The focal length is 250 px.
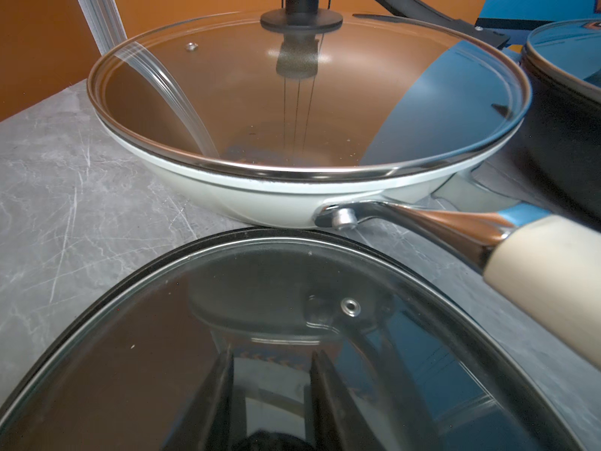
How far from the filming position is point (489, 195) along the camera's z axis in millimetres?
116

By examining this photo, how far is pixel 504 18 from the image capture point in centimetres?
36.7

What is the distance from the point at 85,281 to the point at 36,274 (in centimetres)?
3.9

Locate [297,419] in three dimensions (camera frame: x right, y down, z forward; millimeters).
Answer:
(-2, 86, 120)

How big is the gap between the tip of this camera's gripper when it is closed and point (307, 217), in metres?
0.063

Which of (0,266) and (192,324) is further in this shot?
(0,266)

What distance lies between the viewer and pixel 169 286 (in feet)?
0.489

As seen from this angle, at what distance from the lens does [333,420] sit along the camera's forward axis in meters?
0.068

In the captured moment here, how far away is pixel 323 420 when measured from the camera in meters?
0.068

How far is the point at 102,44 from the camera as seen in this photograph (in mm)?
444

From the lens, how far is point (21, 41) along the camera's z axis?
1.071ft

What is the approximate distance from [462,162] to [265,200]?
0.090 meters

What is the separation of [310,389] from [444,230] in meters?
0.074

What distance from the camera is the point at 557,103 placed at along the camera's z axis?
7.59 inches

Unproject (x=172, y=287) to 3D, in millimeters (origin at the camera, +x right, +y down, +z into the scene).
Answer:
(-80, 36, 150)

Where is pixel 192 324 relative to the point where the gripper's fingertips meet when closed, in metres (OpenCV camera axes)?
(-0.053, 0.005, 0.046)

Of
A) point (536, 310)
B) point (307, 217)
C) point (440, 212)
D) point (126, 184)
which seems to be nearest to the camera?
point (536, 310)

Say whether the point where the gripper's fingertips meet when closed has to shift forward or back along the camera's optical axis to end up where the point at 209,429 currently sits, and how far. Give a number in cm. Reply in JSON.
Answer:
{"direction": "back", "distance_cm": 3.5}

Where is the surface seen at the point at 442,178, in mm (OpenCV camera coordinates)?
(65, -21, 125)

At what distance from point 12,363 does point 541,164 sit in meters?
0.393

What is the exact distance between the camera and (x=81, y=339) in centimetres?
12.2

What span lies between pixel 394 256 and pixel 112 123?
0.196 metres

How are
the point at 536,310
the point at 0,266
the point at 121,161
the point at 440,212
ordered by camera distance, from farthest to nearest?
the point at 121,161
the point at 0,266
the point at 440,212
the point at 536,310

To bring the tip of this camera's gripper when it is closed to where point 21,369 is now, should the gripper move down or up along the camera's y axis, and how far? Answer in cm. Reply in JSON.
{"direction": "down", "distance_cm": 2.8}

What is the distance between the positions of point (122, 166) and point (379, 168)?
26.2 cm

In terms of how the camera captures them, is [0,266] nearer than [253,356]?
No
